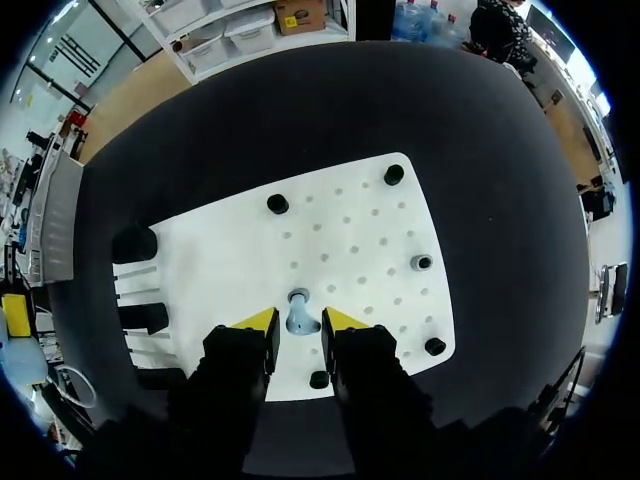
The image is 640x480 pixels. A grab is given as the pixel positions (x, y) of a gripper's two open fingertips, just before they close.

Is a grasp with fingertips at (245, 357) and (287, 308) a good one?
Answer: No

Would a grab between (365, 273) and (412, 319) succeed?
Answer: No

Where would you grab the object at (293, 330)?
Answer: [[280, 326], [324, 288]]

